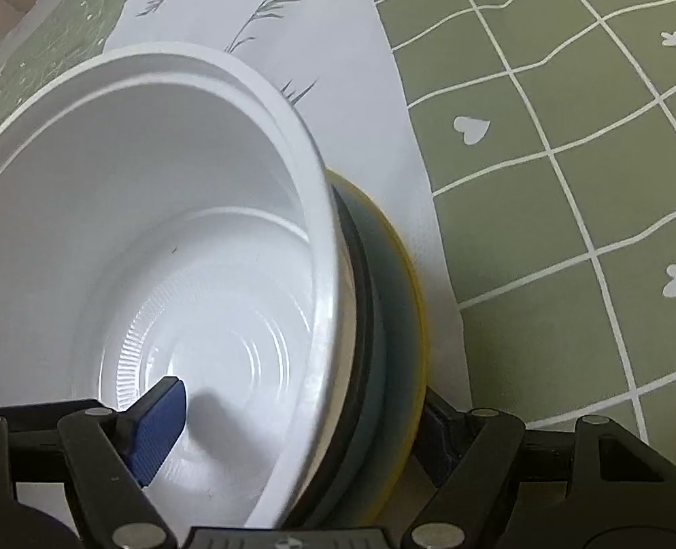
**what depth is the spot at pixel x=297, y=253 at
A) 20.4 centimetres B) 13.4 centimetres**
B

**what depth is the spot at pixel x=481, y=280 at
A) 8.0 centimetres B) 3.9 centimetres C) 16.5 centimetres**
C

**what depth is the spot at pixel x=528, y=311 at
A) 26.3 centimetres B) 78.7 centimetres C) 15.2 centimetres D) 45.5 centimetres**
C

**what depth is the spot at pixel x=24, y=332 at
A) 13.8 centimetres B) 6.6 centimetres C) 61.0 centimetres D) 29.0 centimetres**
A

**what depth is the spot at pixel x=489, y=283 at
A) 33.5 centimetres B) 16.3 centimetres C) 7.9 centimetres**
B

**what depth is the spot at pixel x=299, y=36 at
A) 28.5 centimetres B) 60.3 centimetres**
A

